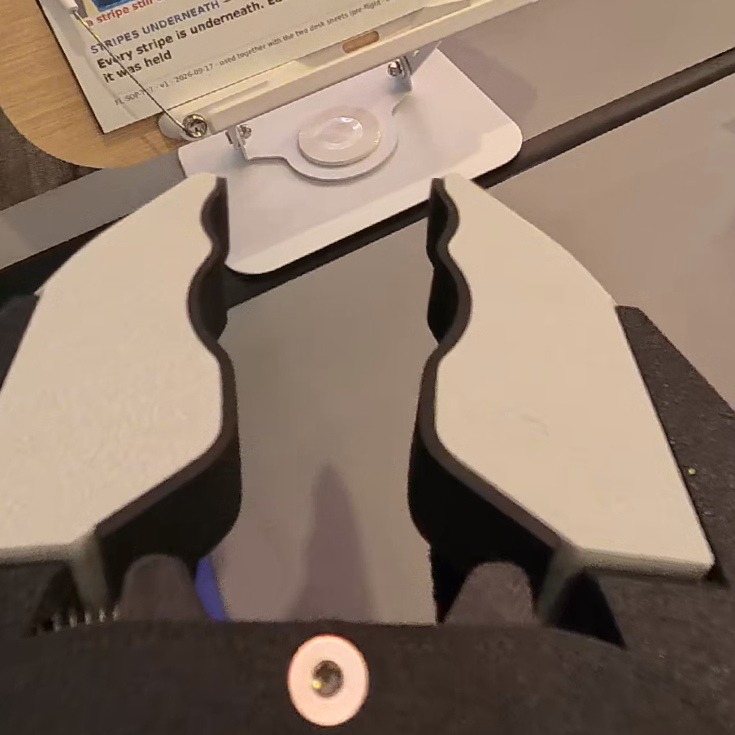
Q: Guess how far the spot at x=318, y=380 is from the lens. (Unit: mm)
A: The distance from the camera to the spot at x=318, y=380 is 377 mm.
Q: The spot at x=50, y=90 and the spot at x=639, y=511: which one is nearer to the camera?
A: Of the spot at x=639, y=511 and the spot at x=50, y=90, the one nearer the lens is the spot at x=639, y=511.
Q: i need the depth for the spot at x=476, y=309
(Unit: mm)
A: The camera is separated from the spot at x=476, y=309 by 93 mm.
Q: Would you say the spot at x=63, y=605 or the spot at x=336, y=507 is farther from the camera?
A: Looking at the spot at x=63, y=605 and the spot at x=336, y=507, the one further back is the spot at x=336, y=507.
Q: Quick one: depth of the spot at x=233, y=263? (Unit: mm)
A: From where the picture was taken, the spot at x=233, y=263 is about 418 mm away.
